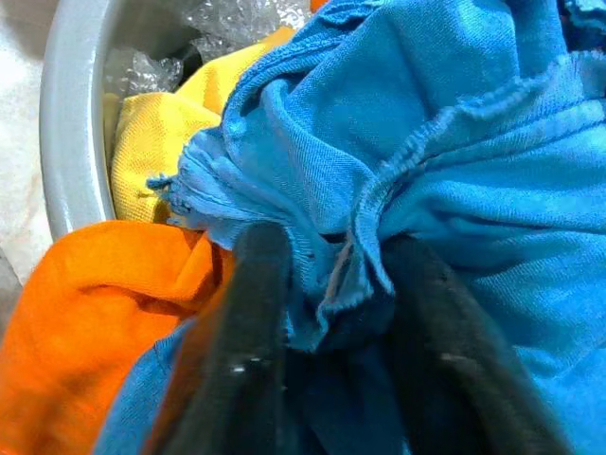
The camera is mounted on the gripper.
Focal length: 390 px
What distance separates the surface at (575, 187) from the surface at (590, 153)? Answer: ~0.007 metres
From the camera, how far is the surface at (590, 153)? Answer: ~0.077 metres
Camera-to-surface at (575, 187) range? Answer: ~0.080 metres
